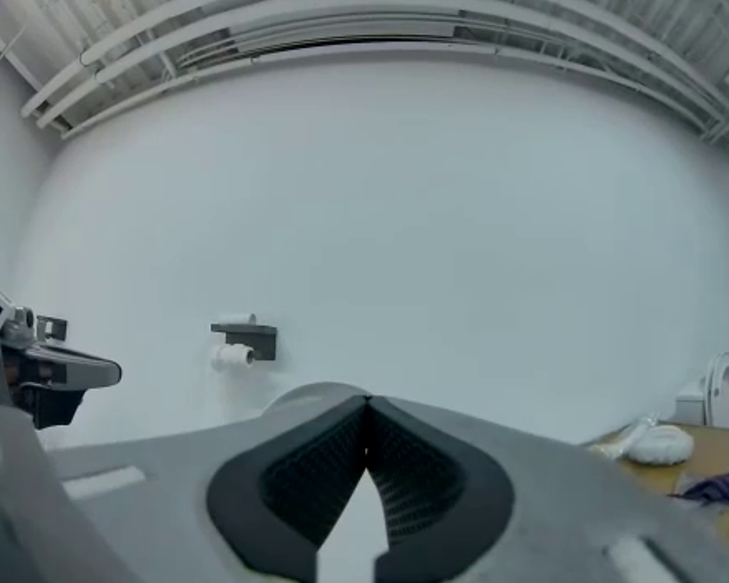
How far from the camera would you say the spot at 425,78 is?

97.3 cm from the camera.

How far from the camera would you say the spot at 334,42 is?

102.8 cm from the camera.

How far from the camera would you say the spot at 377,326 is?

71.5 cm from the camera.

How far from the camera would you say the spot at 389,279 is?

74.5 cm from the camera.

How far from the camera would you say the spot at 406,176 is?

83.1 cm from the camera.

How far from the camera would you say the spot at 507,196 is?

79.9 cm from the camera.

